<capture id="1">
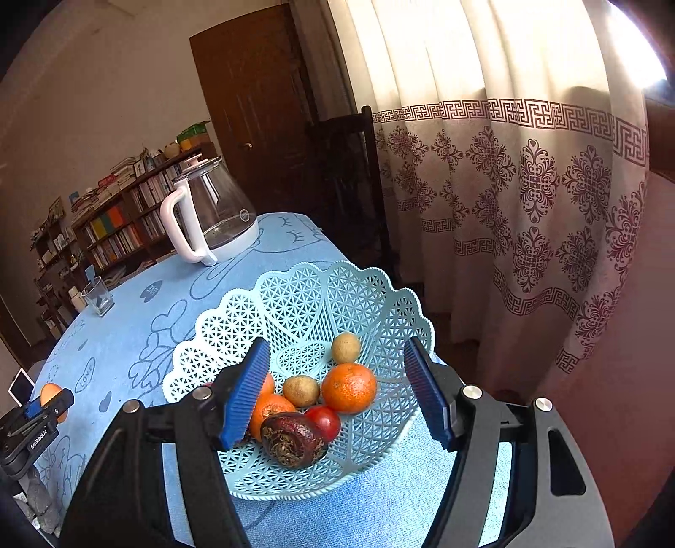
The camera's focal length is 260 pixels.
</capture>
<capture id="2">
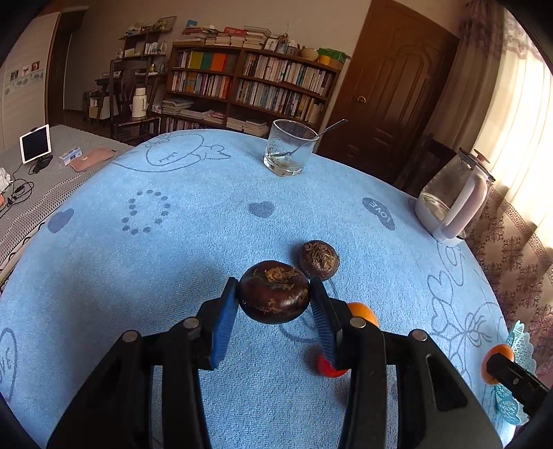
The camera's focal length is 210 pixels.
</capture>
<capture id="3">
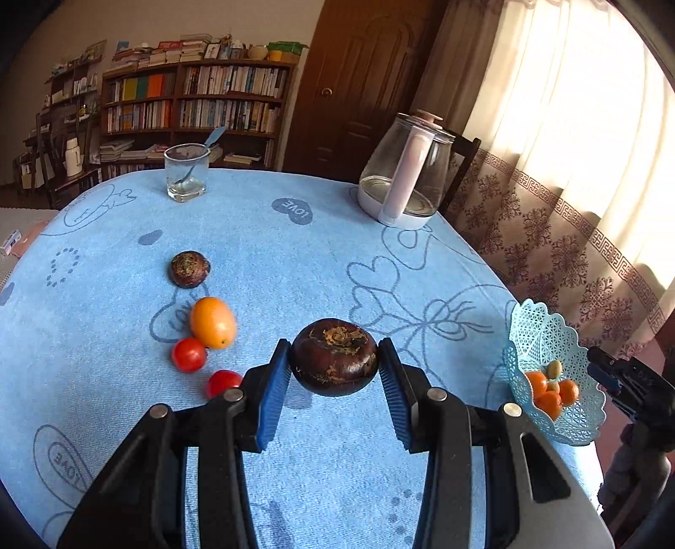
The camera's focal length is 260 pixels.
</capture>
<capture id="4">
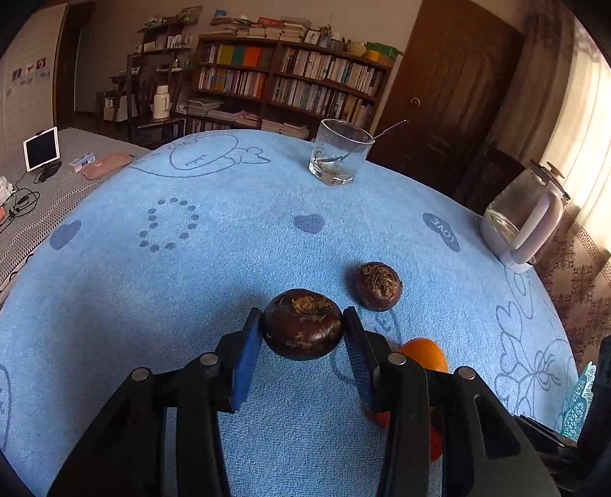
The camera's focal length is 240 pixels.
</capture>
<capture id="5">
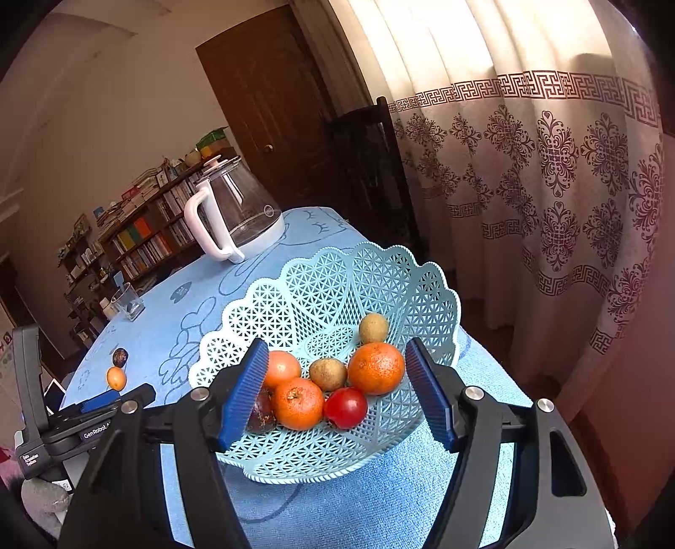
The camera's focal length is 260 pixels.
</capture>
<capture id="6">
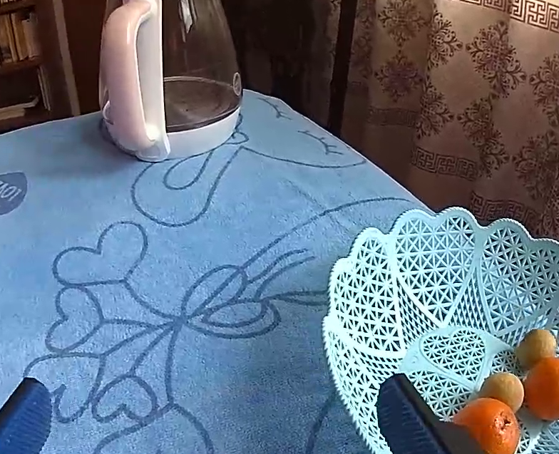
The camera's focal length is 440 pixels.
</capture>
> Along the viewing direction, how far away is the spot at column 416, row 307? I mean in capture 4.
Roughly 19.2 centimetres from the viewpoint.
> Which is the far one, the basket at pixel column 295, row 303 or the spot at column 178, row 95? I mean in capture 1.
It's the spot at column 178, row 95.
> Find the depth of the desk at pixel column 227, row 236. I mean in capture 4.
It's roughly 18.7 centimetres from the lens.
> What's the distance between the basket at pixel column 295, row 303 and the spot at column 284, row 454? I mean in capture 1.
Around 15.8 centimetres, point to point.
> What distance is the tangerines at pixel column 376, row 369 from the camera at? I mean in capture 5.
Somewhere near 15.3 centimetres.
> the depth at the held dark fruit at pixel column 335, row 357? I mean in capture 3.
10.3 centimetres or so.
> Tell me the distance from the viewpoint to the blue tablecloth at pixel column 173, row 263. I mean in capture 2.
Depth: 16.0 centimetres.
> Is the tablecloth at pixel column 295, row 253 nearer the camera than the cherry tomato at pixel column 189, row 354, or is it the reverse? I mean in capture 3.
The cherry tomato.
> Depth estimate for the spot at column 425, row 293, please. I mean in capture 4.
Roughly 20.6 centimetres from the viewpoint.
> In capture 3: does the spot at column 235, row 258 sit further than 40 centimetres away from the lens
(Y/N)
N
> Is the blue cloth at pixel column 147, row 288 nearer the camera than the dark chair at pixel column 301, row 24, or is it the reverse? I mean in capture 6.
The blue cloth, I think.
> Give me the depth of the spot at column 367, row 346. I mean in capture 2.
6.0 centimetres or so.
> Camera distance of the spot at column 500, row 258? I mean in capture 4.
Roughly 31.2 centimetres from the viewpoint.
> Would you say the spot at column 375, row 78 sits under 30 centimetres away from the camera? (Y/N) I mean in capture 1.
N
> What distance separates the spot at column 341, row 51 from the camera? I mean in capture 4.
It's roughly 121.0 centimetres from the lens.
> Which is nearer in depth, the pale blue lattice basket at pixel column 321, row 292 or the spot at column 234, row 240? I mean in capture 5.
It looks like the pale blue lattice basket at pixel column 321, row 292 is nearer.
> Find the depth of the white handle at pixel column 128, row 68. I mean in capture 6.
Estimated at 31.0 centimetres.
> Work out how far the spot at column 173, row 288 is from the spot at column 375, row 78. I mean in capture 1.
Around 99.3 centimetres, point to point.
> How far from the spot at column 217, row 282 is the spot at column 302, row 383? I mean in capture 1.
It's about 27.0 centimetres.
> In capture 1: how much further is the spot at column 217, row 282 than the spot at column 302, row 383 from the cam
20.5 centimetres more distance.
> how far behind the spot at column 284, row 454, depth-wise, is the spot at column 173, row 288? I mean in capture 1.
29.7 centimetres, approximately.
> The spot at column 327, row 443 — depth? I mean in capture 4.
Roughly 10.1 centimetres from the viewpoint.
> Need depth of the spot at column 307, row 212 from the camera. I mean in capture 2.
26.7 centimetres or so.
